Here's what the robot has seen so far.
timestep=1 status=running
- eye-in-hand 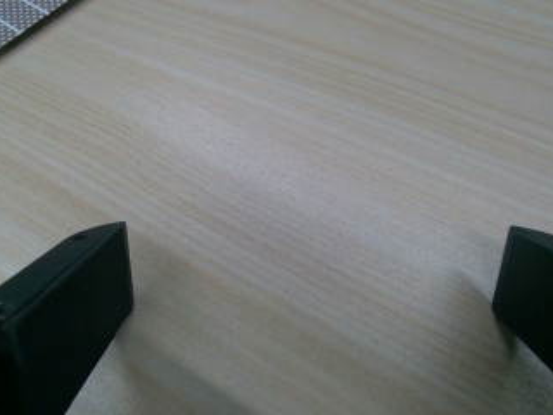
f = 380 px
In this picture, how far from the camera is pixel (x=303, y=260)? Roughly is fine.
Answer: approx. 4 inches
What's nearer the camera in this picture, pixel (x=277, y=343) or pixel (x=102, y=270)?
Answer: pixel (x=102, y=270)
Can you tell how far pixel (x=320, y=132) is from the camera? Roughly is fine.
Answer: approx. 5 inches
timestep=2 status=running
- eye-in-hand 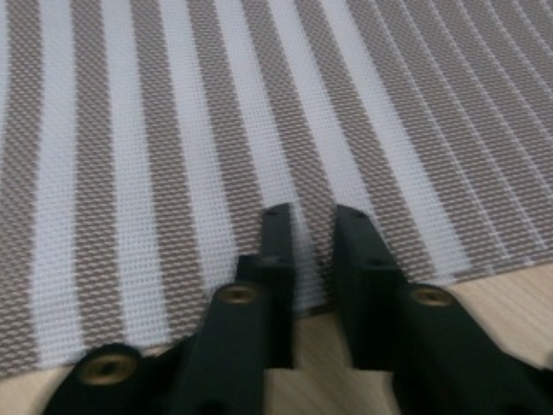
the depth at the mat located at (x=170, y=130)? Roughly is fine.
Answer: approx. 5 inches
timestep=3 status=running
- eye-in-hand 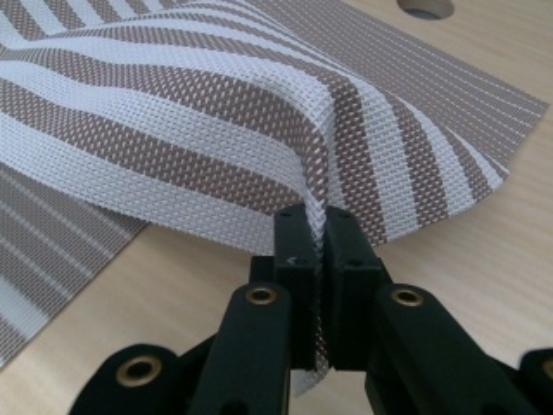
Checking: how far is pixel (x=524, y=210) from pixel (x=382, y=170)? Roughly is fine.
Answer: approx. 5 inches
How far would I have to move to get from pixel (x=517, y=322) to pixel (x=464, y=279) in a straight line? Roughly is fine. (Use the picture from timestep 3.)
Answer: approx. 1 inch
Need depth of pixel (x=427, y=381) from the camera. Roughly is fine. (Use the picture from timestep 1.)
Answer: approx. 3 inches
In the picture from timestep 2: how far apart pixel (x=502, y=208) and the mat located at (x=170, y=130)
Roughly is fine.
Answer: approx. 5 inches
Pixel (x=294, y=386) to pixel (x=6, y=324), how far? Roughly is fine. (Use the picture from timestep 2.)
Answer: approx. 3 inches
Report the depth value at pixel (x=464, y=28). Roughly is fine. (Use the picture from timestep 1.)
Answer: approx. 6 inches
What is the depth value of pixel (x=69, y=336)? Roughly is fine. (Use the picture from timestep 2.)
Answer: approx. 4 inches
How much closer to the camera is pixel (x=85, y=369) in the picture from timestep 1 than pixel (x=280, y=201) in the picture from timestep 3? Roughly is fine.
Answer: 3 inches
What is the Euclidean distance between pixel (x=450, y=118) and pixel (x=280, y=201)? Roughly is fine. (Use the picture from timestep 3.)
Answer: approx. 7 inches
